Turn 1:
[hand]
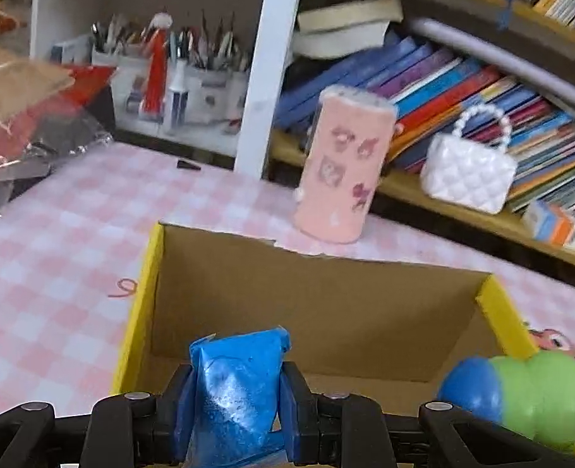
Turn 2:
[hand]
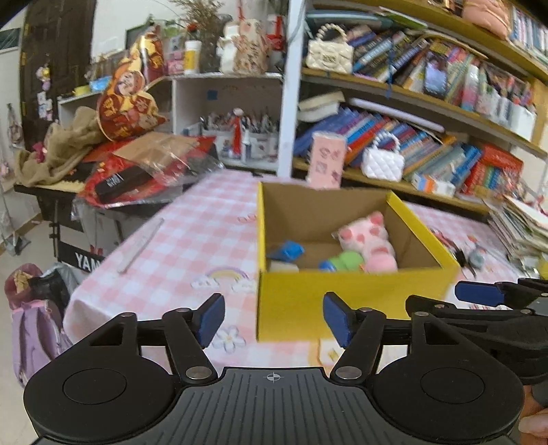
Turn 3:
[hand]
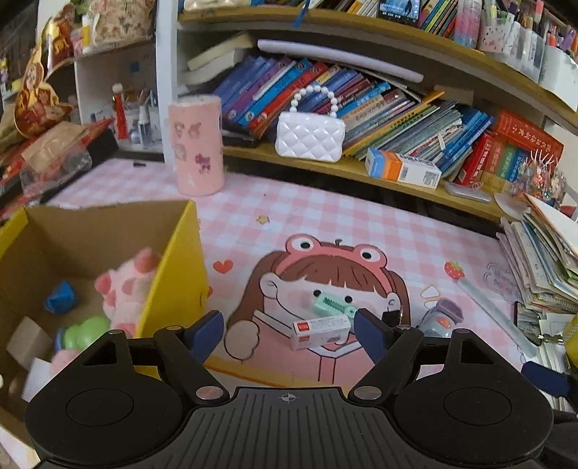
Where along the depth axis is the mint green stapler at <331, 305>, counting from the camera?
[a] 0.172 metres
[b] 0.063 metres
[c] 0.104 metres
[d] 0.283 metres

d

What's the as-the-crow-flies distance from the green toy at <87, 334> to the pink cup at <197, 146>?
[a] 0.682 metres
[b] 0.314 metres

b

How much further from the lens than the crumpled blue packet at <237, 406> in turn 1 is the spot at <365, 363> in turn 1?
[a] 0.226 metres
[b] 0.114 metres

a

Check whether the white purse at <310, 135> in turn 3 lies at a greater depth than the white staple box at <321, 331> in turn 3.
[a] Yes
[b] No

a

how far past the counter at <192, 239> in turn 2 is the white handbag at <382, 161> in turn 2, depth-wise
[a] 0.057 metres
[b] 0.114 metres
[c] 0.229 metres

c

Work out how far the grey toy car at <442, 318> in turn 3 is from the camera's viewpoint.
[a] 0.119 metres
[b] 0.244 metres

b

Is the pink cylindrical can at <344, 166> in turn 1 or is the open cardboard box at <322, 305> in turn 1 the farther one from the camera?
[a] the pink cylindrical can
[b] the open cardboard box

a

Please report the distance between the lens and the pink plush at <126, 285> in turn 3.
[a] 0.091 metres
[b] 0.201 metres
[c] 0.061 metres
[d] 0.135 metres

b

